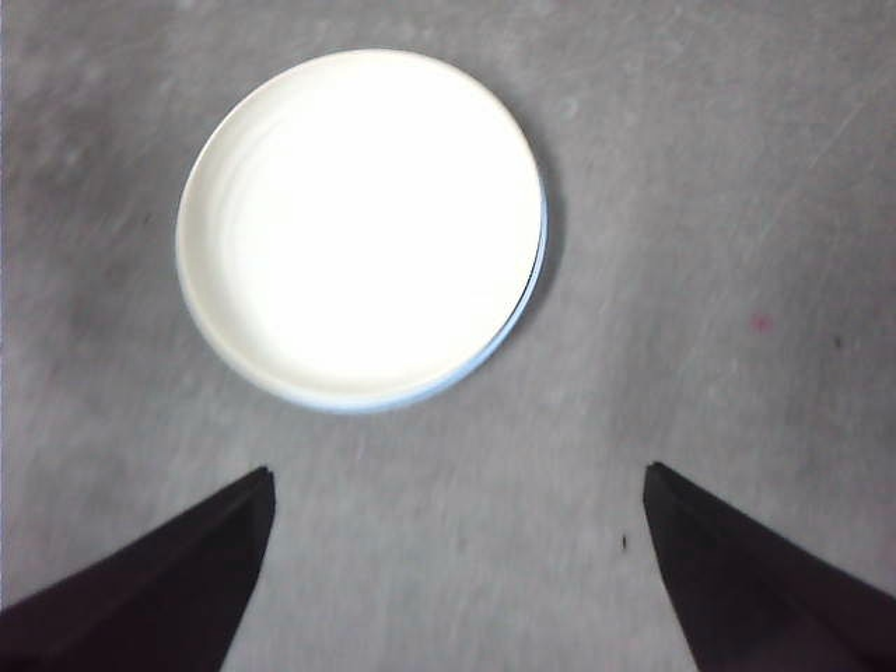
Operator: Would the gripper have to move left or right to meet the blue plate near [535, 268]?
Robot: Looks like right.
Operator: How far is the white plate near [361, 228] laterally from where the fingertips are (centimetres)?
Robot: Looks like 5.9 cm to the left.
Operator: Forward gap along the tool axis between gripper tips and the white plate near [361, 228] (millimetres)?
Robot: Looks like 272 mm.
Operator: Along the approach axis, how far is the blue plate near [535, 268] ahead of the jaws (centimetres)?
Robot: That'd be 22.1 cm.
